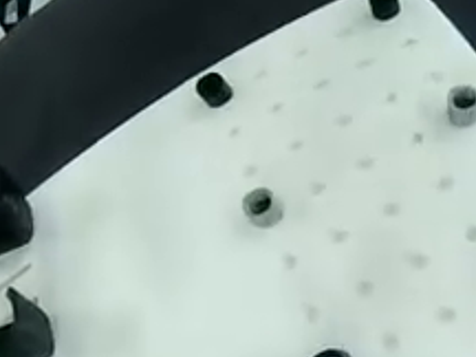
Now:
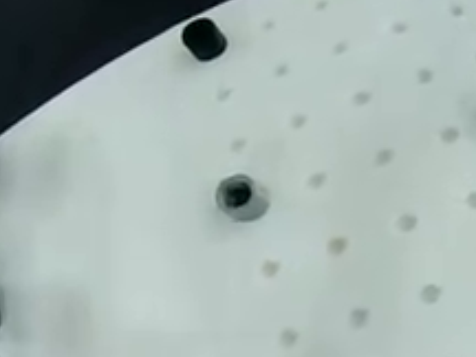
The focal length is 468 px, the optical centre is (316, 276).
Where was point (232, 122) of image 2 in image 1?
[244, 153]
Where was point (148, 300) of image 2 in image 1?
[191, 303]
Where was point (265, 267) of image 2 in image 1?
[286, 261]
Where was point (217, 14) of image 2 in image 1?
[220, 68]
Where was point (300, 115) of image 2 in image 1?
[297, 140]
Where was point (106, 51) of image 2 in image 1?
[125, 109]
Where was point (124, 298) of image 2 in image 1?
[170, 305]
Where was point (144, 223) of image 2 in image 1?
[181, 242]
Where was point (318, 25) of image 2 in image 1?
[302, 68]
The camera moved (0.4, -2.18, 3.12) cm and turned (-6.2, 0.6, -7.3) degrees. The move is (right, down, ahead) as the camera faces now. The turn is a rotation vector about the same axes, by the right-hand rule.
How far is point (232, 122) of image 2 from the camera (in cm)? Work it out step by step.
Same point in image 1: (244, 153)
Lens distortion: too large to triangulate
Depth by eye ~ 13.9 cm
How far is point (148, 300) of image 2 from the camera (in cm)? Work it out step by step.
Same point in image 1: (191, 303)
Lens distortion: too large to triangulate
Depth by eye ~ 13.8 cm
